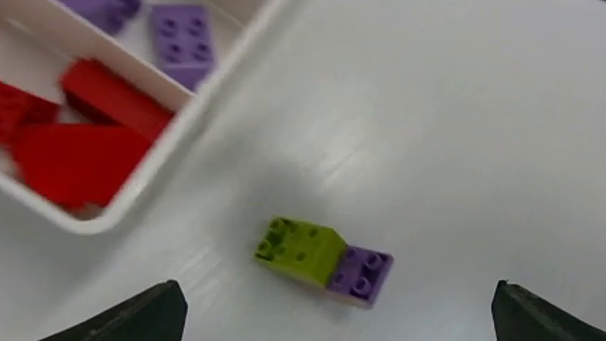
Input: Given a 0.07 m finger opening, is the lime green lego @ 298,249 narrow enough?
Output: yes
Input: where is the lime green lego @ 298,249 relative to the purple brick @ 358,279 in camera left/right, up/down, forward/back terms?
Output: left 0.035 m, up 0.017 m, forward 0.009 m
